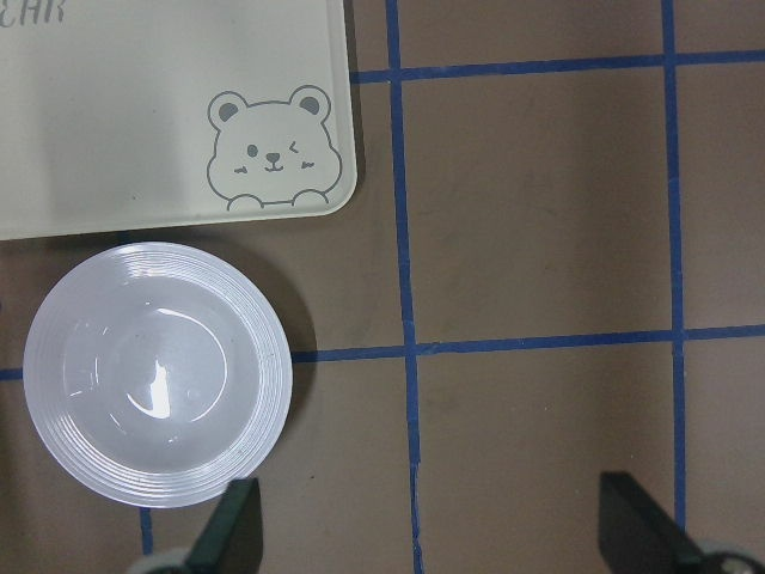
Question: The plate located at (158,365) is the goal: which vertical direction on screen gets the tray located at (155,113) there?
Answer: down

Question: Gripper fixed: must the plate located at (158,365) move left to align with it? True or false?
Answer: false

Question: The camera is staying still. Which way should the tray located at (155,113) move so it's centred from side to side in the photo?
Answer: right

